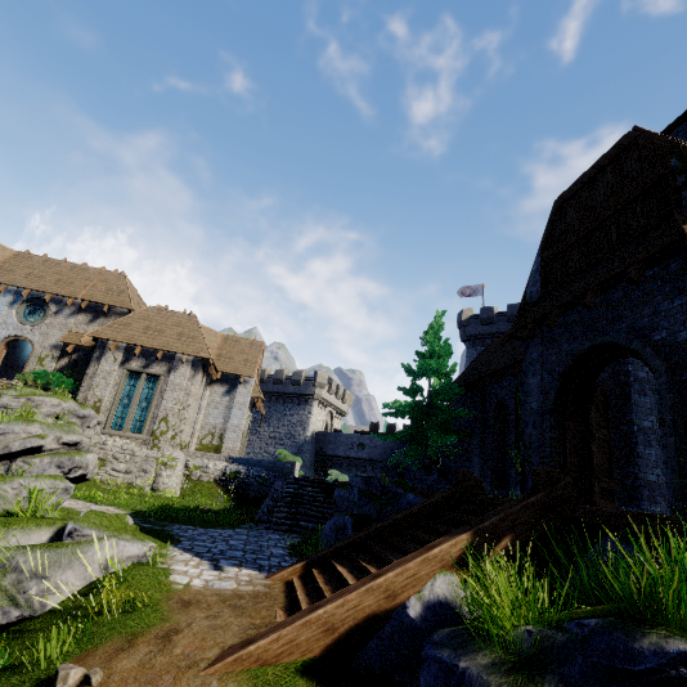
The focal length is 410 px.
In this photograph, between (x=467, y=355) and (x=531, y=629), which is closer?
(x=531, y=629)

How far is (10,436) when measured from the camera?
643 inches

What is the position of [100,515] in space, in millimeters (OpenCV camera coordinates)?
(-5223, 3720, 9181)

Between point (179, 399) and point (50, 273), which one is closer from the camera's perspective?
point (179, 399)

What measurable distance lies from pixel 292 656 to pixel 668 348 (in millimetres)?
8301

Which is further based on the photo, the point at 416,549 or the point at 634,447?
the point at 634,447

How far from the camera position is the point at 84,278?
2935 centimetres

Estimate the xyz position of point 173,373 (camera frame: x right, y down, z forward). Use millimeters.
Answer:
(-10003, 1798, 24768)

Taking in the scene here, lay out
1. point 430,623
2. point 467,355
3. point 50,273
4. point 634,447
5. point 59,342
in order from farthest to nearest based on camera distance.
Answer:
point 467,355 > point 50,273 > point 59,342 > point 634,447 > point 430,623

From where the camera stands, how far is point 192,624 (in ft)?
19.5

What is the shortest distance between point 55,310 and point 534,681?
32.1 meters

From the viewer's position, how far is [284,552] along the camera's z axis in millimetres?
11127

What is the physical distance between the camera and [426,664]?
3777mm

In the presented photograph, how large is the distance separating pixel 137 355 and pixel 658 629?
2583cm

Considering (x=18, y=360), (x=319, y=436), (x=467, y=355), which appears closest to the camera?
(x=18, y=360)

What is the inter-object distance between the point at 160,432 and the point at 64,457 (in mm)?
7023

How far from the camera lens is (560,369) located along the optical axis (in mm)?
10366

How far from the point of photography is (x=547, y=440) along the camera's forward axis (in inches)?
406

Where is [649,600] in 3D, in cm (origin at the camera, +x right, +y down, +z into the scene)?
(232, 194, 304)

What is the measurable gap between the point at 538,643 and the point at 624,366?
11512 millimetres

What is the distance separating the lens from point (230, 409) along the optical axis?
91.4 feet

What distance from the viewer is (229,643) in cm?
552

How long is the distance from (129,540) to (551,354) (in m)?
11.0
